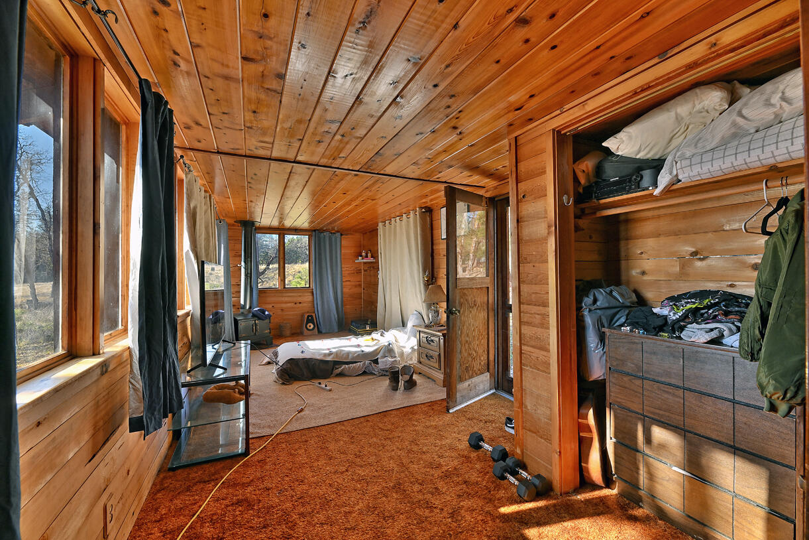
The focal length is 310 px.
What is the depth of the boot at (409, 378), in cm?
350.5
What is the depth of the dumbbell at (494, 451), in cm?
219.7
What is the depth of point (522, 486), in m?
1.816
